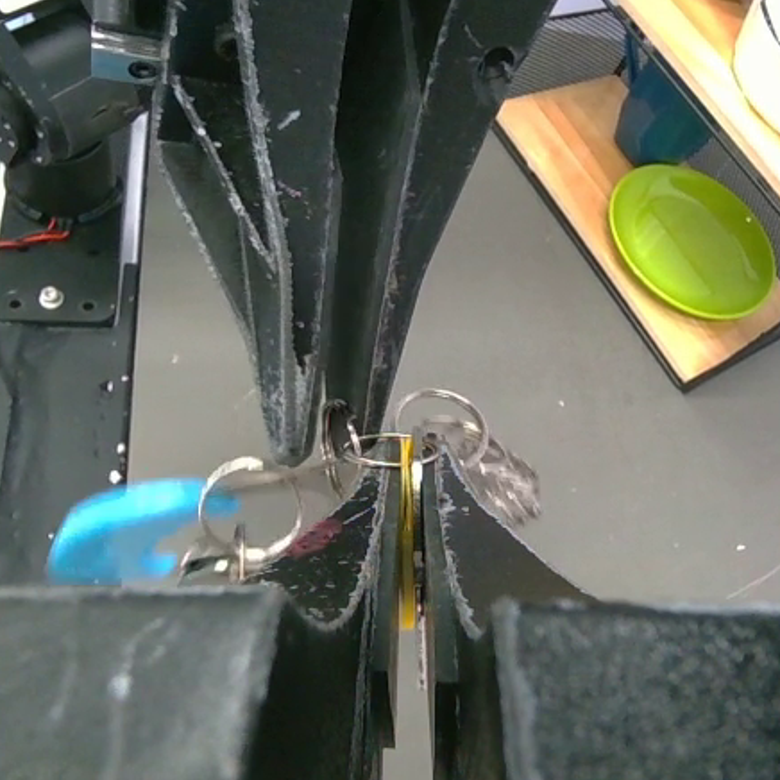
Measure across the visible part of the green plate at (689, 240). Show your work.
Physical size ≈ 15.1 cm
Edge pixels: (625, 175), (758, 308)
Apparent size = √((758 - 625)² + (308 - 175)²) = 188 px
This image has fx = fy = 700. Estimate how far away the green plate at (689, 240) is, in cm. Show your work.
Depth = focal length · physical size / apparent size = 700 · 15.1 / 188 = 56.2 cm
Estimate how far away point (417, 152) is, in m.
0.122
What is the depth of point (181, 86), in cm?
13.8
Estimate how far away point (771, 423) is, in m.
0.548
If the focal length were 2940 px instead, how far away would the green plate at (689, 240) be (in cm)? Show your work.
Depth = focal length · physical size / apparent size = 2940 · 15.1 / 188 = 236.1 cm
